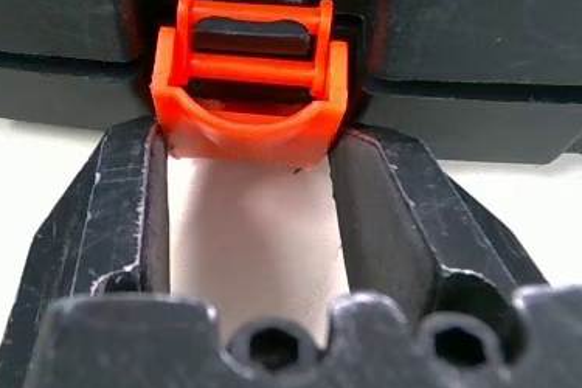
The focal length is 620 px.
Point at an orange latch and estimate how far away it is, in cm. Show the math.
Location: (214, 129)
Endpoints: (153, 70), (347, 85)
Size in the image = √((347 − 153)² + (85 − 70)²) = 195 px
Physical size ≈ 2.7 cm
Depth = focal length × physical size ÷ size in the image = 620 × 2.7 ÷ 195 = 8.6 cm
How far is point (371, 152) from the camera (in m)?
0.084
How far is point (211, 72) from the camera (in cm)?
8.9
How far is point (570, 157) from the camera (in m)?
0.117
